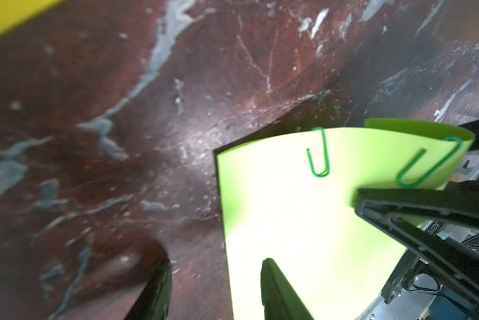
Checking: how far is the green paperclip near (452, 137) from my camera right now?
Roughly 9.8 cm
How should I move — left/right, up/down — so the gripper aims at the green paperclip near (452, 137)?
10.5 cm right, 4.6 cm up
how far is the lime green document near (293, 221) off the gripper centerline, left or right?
4.1 cm right
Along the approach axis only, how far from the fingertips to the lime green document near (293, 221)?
Roughly 2.7 cm
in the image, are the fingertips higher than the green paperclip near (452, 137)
No
